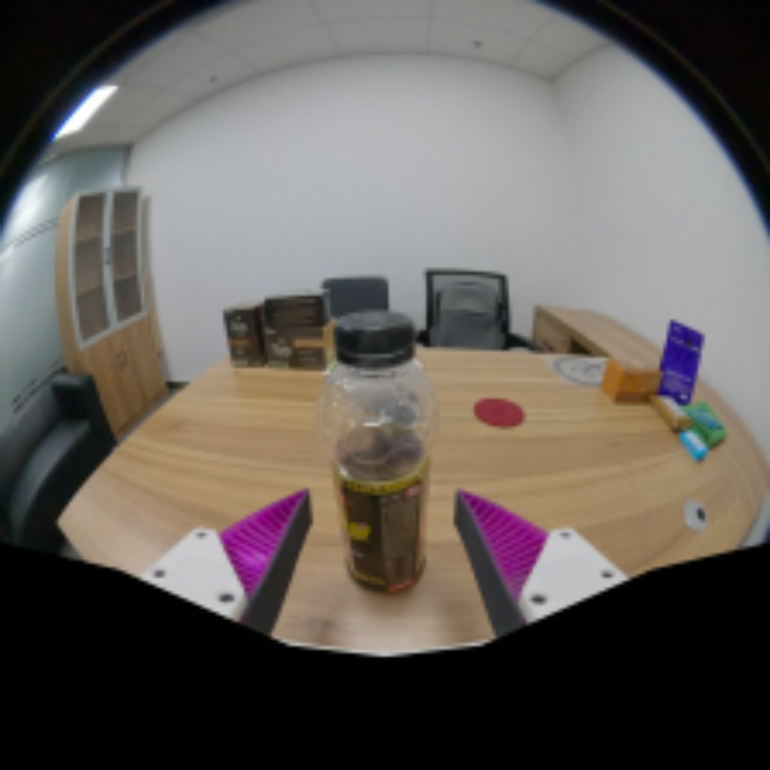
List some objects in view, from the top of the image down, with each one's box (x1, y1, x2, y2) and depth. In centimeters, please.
1. black office chair: [416, 268, 540, 351], 129.5 cm
2. black office chair: [323, 275, 388, 316], 157.0 cm
3. black box: [265, 289, 330, 330], 60.9 cm
4. black box: [223, 302, 268, 368], 64.2 cm
5. wooden cabinet: [533, 306, 608, 358], 120.1 cm
6. plastic bottle: [320, 309, 437, 591], 14.5 cm
7. black box: [265, 323, 333, 371], 64.0 cm
8. orange box: [602, 358, 663, 402], 47.5 cm
9. red round coaster: [474, 399, 526, 426], 49.3 cm

